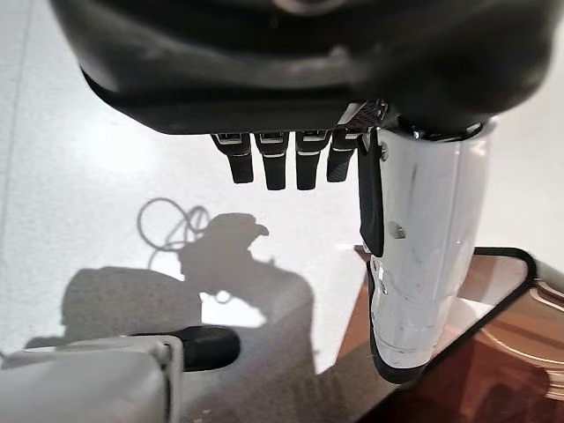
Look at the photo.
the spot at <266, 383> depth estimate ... 17.2 inches
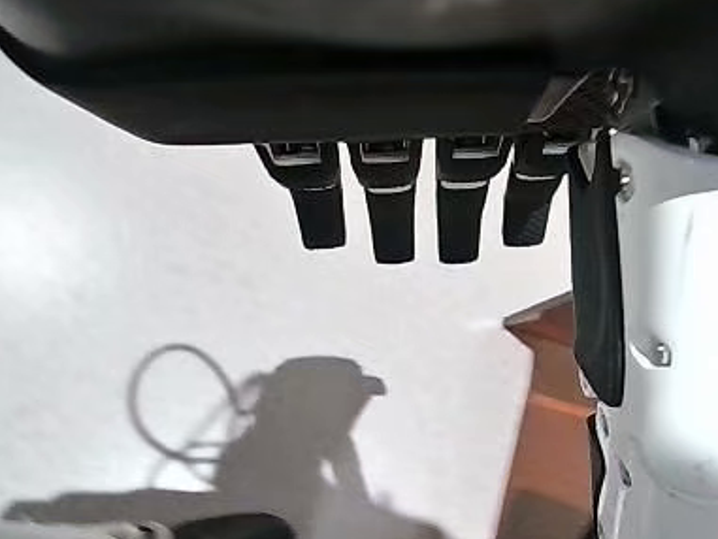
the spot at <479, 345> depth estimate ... 22.0 inches
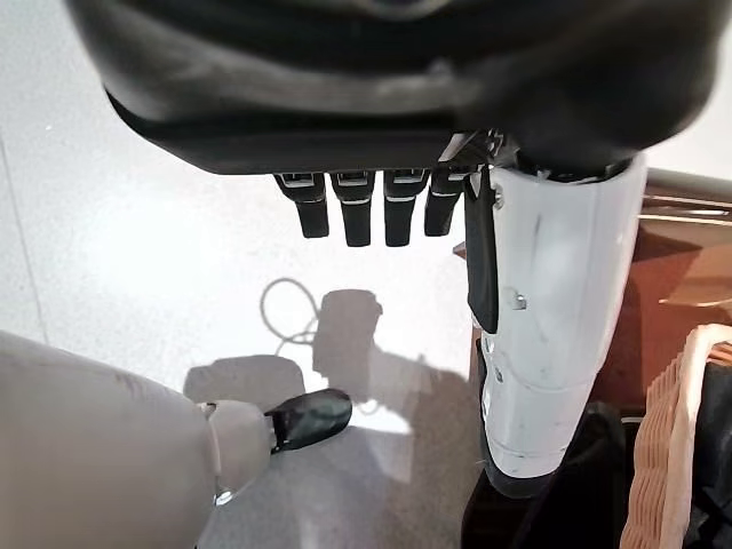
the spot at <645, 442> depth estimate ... 7.9 inches
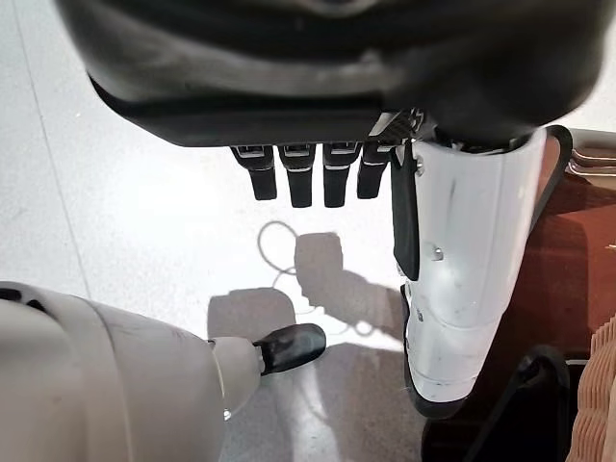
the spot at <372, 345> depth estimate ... 19.2 inches
